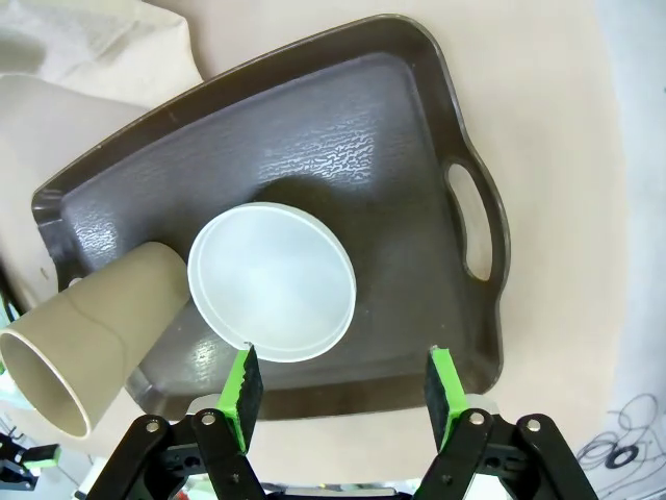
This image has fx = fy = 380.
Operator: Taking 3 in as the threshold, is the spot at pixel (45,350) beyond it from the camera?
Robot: Yep
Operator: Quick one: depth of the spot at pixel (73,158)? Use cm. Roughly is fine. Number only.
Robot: 29
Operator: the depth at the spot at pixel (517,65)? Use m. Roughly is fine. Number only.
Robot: 0.20
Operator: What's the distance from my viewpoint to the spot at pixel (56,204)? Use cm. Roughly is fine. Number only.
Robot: 31
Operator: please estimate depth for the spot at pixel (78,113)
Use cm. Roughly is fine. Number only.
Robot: 27
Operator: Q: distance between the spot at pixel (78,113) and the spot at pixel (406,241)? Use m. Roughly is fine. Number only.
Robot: 0.30
